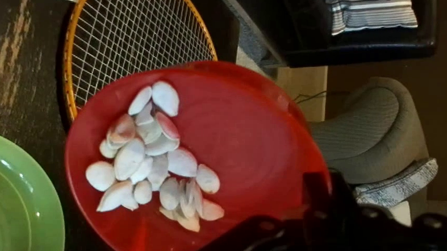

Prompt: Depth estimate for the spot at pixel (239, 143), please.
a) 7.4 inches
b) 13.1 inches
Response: a) 7.4 inches

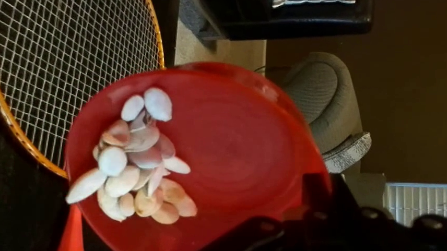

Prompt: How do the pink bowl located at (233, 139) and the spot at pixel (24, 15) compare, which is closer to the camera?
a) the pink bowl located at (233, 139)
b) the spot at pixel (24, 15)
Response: a) the pink bowl located at (233, 139)

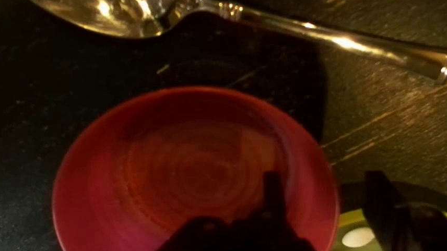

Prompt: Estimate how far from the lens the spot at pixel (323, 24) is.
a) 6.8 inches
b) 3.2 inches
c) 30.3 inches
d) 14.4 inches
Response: a) 6.8 inches

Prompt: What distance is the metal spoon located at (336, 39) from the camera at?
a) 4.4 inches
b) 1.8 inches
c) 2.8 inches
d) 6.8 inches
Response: d) 6.8 inches

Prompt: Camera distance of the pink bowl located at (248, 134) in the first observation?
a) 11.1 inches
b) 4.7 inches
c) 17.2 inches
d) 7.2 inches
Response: d) 7.2 inches

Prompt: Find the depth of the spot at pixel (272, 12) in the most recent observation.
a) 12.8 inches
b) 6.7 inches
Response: b) 6.7 inches

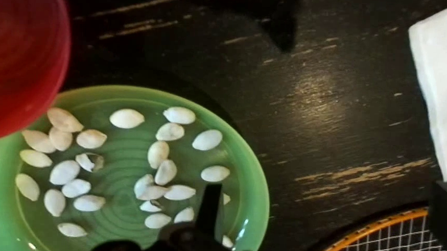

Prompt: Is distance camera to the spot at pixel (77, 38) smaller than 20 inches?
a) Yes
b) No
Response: a) Yes

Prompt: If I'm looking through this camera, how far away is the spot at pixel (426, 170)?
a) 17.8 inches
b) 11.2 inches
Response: b) 11.2 inches

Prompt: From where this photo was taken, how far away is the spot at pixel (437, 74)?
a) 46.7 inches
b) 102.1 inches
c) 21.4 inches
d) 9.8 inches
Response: d) 9.8 inches

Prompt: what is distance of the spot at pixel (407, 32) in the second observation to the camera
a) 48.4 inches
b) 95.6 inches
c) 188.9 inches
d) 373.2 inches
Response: b) 95.6 inches

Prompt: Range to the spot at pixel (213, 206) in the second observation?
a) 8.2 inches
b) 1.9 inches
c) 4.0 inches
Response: a) 8.2 inches

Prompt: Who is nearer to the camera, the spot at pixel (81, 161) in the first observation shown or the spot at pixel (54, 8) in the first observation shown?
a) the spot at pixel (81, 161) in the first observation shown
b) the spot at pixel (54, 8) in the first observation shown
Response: a) the spot at pixel (81, 161) in the first observation shown

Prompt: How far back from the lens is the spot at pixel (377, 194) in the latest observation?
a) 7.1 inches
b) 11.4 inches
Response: b) 11.4 inches

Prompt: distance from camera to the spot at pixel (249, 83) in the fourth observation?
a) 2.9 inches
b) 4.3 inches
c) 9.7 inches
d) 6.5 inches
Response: c) 9.7 inches

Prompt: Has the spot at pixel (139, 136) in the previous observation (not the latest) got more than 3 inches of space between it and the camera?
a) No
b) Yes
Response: b) Yes

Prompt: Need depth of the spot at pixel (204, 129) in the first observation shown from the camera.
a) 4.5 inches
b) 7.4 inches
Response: b) 7.4 inches

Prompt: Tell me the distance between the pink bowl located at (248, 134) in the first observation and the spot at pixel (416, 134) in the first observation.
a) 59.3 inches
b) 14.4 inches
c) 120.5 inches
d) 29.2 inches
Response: a) 59.3 inches

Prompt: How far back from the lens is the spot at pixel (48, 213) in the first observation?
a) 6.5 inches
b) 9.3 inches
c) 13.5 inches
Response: c) 13.5 inches

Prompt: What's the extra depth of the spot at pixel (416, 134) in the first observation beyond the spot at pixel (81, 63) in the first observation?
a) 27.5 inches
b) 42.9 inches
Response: b) 42.9 inches

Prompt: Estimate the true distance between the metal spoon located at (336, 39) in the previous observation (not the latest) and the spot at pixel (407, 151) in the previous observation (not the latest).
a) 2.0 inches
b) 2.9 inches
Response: b) 2.9 inches

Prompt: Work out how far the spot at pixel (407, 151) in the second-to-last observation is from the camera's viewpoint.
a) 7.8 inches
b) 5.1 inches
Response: a) 7.8 inches

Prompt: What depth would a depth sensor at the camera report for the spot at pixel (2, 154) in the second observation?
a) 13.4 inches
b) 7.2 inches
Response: a) 13.4 inches

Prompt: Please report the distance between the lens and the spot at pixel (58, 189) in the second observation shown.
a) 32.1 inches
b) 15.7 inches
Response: b) 15.7 inches

